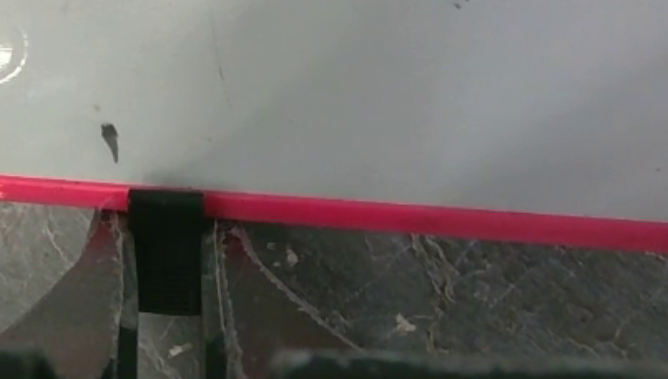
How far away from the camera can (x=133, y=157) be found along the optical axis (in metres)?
0.135

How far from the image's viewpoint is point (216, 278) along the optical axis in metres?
0.101

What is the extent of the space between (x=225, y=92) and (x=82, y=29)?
30 millimetres

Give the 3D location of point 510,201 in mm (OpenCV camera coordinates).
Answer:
(30, 2, 138)

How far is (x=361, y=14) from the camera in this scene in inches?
5.07

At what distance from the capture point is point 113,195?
0.135 meters

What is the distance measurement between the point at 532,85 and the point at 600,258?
0.136 feet

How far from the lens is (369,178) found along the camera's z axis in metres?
0.137

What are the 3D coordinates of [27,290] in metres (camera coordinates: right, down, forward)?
(-0.069, 0.023, 0.156)

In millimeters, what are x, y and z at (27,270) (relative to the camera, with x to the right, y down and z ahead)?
(-69, 19, 155)

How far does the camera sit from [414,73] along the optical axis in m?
0.132

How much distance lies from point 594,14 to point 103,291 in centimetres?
9.3

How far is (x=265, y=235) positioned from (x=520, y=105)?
0.057 meters

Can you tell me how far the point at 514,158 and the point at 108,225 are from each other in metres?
0.073

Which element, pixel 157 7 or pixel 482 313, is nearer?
pixel 157 7

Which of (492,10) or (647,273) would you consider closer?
(492,10)

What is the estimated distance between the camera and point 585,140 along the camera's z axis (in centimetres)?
13.5

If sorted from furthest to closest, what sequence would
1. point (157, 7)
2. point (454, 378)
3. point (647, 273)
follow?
point (647, 273), point (157, 7), point (454, 378)

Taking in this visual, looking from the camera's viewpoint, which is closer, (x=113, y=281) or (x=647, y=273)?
(x=113, y=281)

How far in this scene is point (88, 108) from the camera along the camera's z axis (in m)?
0.132

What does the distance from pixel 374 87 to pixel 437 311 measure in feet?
0.165

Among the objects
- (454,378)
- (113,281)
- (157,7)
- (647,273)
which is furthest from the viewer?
(647,273)

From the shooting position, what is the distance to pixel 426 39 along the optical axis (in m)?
0.130
